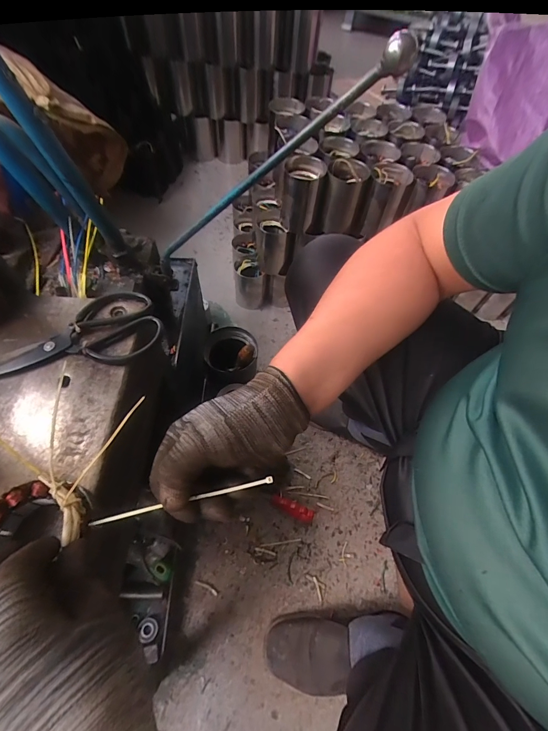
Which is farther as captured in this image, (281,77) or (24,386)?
(281,77)

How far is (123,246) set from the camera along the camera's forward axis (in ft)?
1.768

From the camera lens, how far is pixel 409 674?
31.3 cm

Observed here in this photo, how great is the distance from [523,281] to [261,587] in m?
0.664

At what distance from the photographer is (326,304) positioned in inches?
13.15

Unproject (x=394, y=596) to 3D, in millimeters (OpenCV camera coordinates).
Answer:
(235, 449, 653)

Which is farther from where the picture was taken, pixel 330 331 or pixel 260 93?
pixel 260 93

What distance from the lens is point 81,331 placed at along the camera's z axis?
390mm

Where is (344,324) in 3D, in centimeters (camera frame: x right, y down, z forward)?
(6.6, -3.8, 31.3)

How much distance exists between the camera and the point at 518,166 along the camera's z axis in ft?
0.822

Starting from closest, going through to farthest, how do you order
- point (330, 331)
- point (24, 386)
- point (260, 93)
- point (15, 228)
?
point (330, 331), point (24, 386), point (15, 228), point (260, 93)

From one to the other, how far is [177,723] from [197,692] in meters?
0.050

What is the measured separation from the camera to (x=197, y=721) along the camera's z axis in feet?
1.808

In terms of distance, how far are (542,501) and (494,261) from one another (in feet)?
0.599

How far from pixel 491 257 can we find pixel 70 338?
42.9 cm

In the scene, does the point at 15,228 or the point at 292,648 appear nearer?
the point at 292,648

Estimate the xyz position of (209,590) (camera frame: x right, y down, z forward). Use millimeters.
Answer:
(-124, 429, 641)

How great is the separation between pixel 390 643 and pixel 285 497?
0.980ft

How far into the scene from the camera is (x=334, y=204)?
0.760 meters

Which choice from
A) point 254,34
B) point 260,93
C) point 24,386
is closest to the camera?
point 24,386

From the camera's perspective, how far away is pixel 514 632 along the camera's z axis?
0.781ft

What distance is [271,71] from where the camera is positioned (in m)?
1.251

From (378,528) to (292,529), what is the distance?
18.5 centimetres
